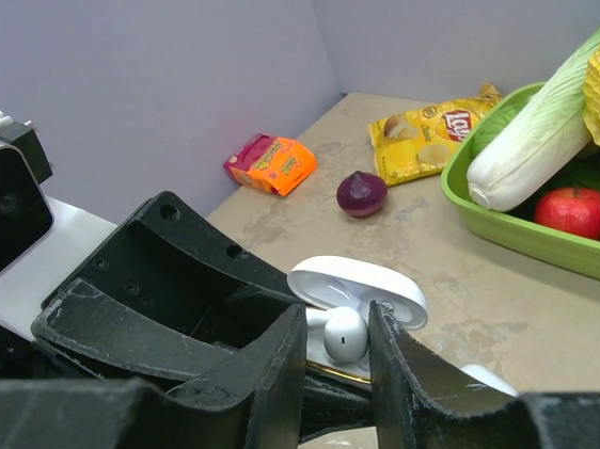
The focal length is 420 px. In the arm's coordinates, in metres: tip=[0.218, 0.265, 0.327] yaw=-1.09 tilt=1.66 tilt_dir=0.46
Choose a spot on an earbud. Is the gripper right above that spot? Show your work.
Earbud: at (346, 333)
Spot straight below the gripper: below the picture
Error right in the picture ~ 0.003 m
Error up in the picture ~ -0.009 m (measured in the arm's xy plane; from this camera angle, the point appears above the landing spot)
Picture right, in the arm's axes = (cos(yaw), sin(yaw)) = (cos(-1.09), sin(-1.09)) = (0.462, -0.887)
Picture up, in the arm's axes = (-sin(yaw), cos(yaw)) = (0.887, 0.462)
Move = error right * picture right + error up * picture up = 0.003 * (0.462, -0.887) + (-0.009) * (0.887, 0.462) = (-0.007, -0.007) m
Target = tip + move = (0.218, 0.265) + (-0.007, -0.007) = (0.211, 0.258) m
Length of the move = sqrt((-0.007)**2 + (-0.007)**2) = 0.010 m
Lined up (within 0.02 m)? 0.010 < 0.02, so yes
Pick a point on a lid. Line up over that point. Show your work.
Lid: at (327, 282)
Spot straight below the gripper: below the picture
Error right in the picture ~ 0.000 m
Error up in the picture ~ 0.008 m
Picture right, in the arm's axes = (cos(yaw), sin(yaw)) = (cos(-1.09), sin(-1.09)) = (0.462, -0.887)
Picture up, in the arm's axes = (-sin(yaw), cos(yaw)) = (0.887, 0.462)
Move = error right * picture right + error up * picture up = 0.000 * (0.462, -0.887) + 0.008 * (0.887, 0.462) = (0.007, 0.004) m
Target = tip + move = (0.218, 0.265) + (0.007, 0.004) = (0.225, 0.269) m
Length of the move = sqrt(0.007**2 + 0.004**2) = 0.008 m
Lined up before moving (within 0.02 m)? 0.008 < 0.02, so yes
